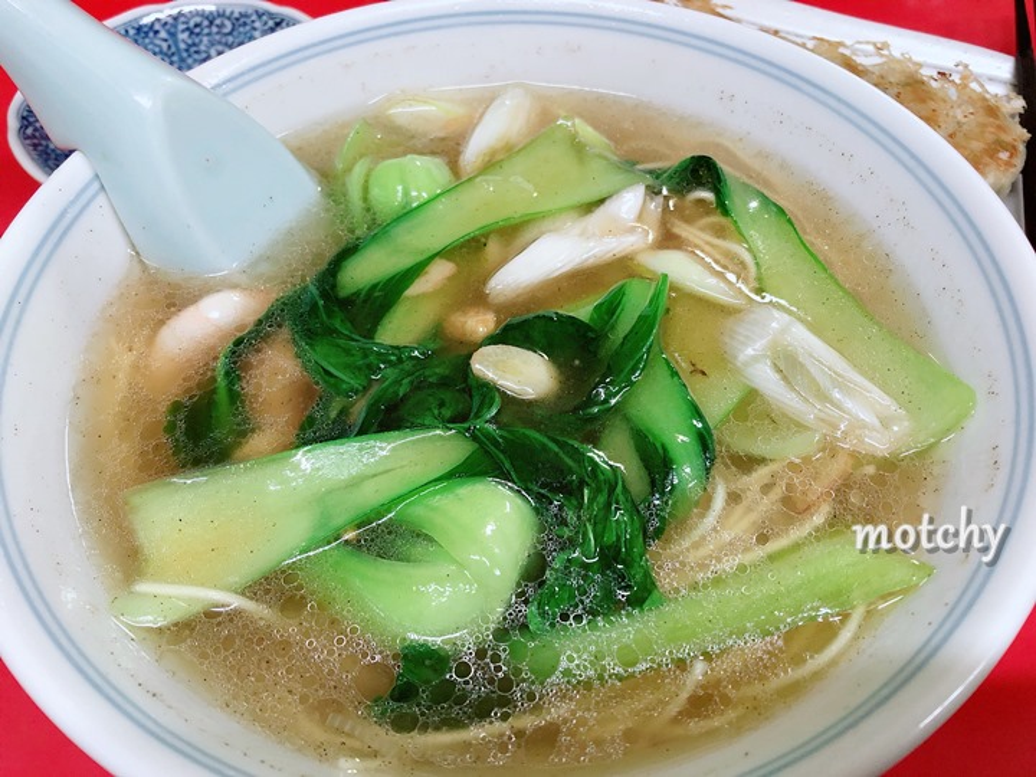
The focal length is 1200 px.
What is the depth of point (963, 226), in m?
0.241
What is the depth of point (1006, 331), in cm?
22.9
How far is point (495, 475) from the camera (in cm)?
23.8
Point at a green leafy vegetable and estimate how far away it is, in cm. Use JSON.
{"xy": [724, 612], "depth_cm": 22.6}
